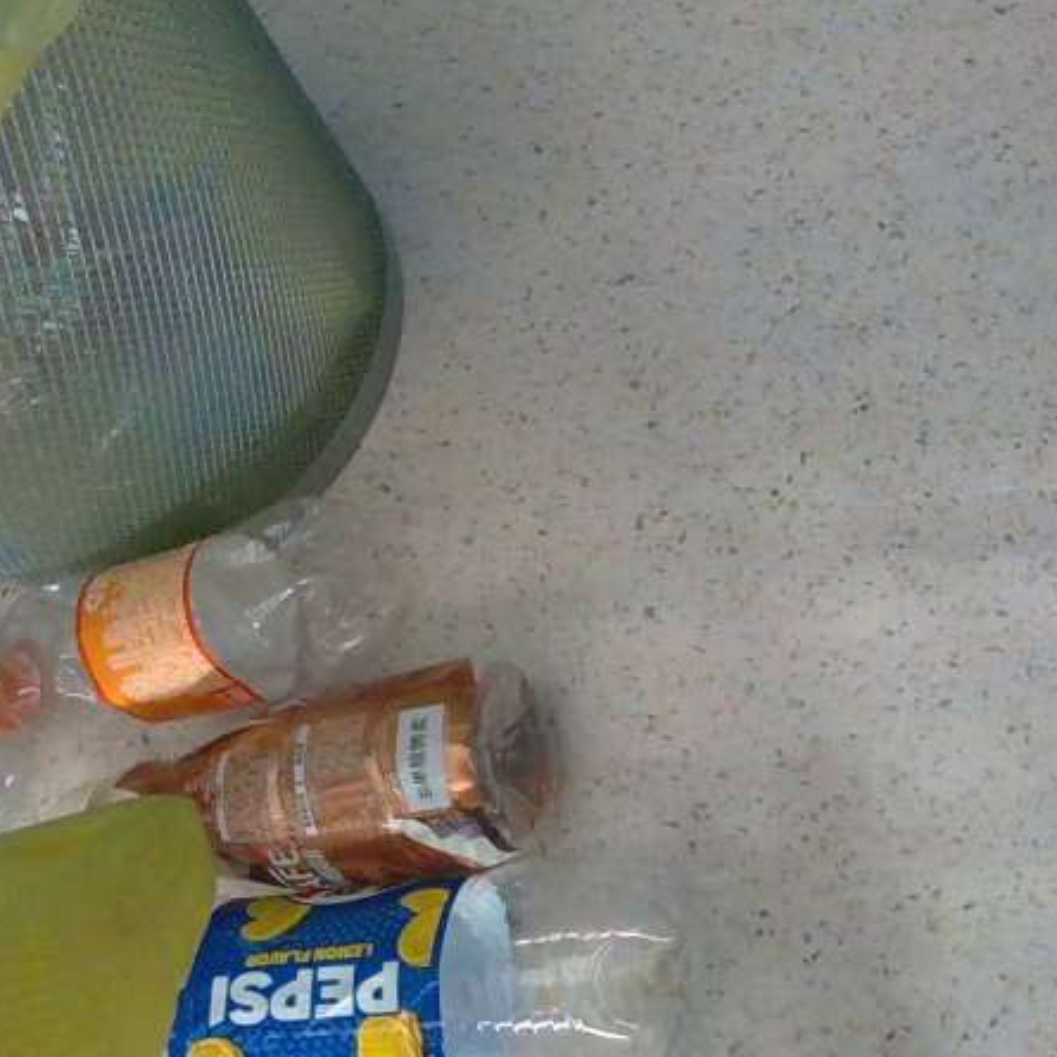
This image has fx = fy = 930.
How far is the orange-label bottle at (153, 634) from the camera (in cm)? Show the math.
Real size ≈ 5.1 cm
Endpoints: (126, 567), (187, 717)
Size in the image = sqrt((187 - 126)^2 + (717 - 567)^2) = 162 px
Depth = focal length * real size / size in the image = 930 * 5.1 / 162 = 29.3 cm
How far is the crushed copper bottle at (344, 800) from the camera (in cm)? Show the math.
Real size ≈ 5.5 cm
Endpoints: (318, 699), (367, 885)
Size in the image = sqrt((367 - 318)^2 + (885 - 699)^2) = 192 px
Depth = focal length * real size / size in the image = 930 * 5.5 / 192 = 26.6 cm
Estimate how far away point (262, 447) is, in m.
0.30
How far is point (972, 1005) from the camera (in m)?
0.26
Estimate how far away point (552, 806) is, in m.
0.30
